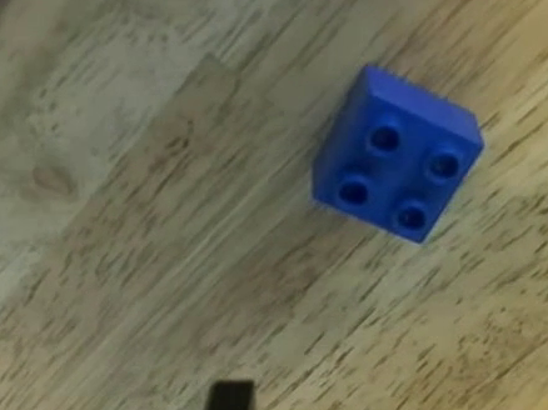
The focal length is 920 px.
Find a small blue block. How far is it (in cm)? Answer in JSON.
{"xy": [403, 148], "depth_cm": 21.9}
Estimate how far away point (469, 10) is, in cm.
22.2
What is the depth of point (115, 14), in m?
0.222
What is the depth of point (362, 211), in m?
0.232
